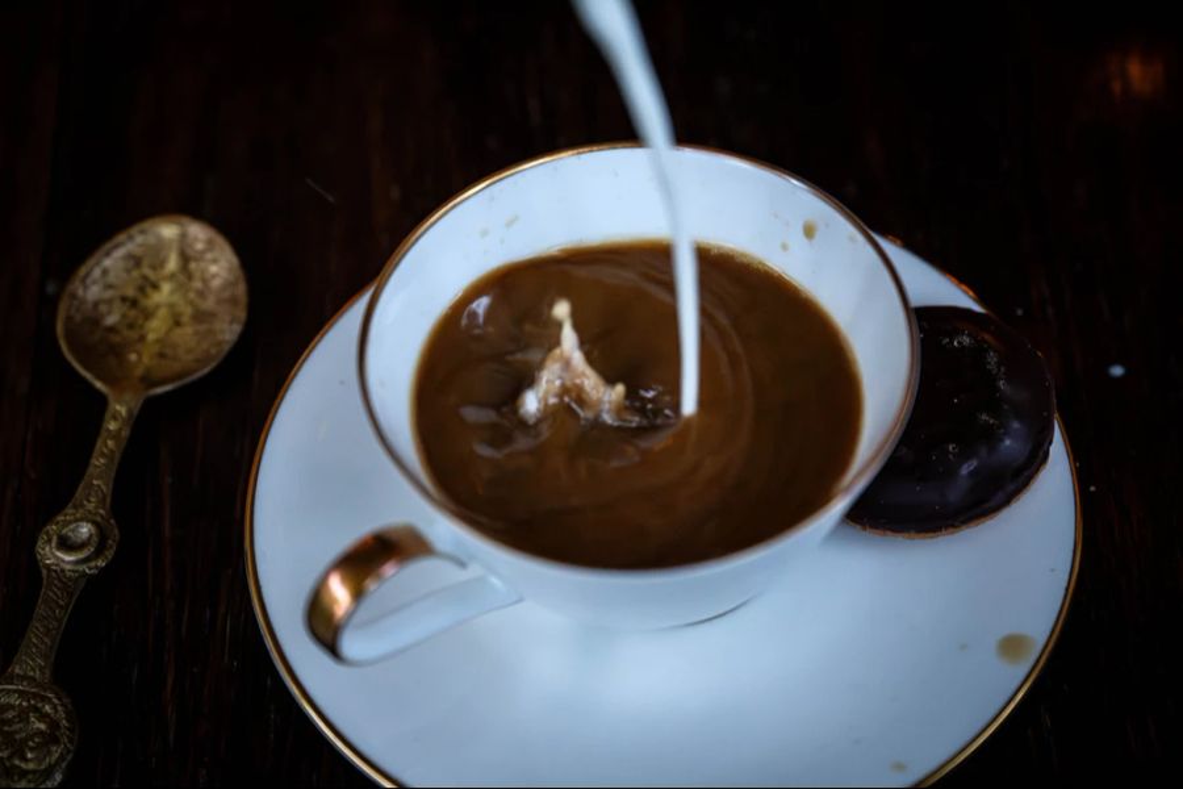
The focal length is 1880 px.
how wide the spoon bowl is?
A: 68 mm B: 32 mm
B
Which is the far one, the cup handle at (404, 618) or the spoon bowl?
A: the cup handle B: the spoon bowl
B
